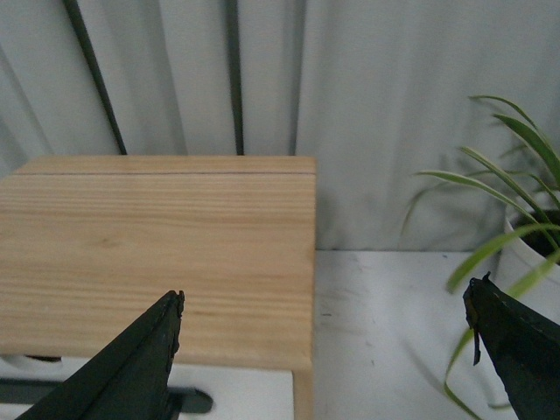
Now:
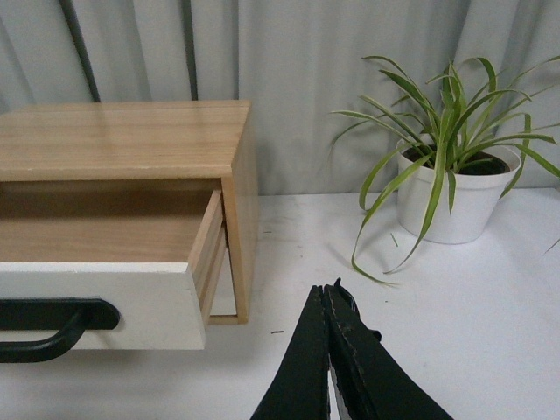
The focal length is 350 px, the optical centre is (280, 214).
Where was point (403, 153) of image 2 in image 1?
[521, 234]
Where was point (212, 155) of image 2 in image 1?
[277, 321]
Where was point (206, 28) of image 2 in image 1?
[259, 63]
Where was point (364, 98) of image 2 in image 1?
[464, 150]
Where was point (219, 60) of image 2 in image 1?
[274, 102]
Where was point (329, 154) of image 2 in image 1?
[406, 211]
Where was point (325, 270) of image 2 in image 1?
[406, 392]
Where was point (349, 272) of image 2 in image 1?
[440, 399]
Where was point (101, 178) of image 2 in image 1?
hidden
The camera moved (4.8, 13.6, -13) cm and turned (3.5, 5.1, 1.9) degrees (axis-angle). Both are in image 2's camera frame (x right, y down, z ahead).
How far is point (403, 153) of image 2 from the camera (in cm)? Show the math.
Same point in image 1: (521, 234)
Lens distortion: small
With the camera's turn undone = (521, 234) rotated by (-3.5, -5.1, -1.9) degrees = (479, 247)
Shift in y = 247 - 153 = 94 px
Pixels from centre = 247 - 214 = 33 px
Depth = (focal length * move down - pixels from centre * move ahead) / shift = (350 * 13.6 - 33 * (-13)) / 94 = (4760 - (-429)) / 94 = 5189 / 94 = 55.2 cm
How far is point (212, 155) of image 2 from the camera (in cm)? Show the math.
Same point in image 1: (277, 321)
Lens distortion: small
With the camera's turn undone = (277, 321) rotated by (-3.5, -5.1, -1.9) degrees = (249, 346)
Shift in y = 346 - 155 = 191 px
Pixels from centre = 346 - 214 = 132 px
Depth = (focal length * move down - pixels from centre * move ahead) / shift = (350 * 13.6 - 132 * (-13)) / 191 = (4760 - (-1716)) / 191 = 6476 / 191 = 33.9 cm
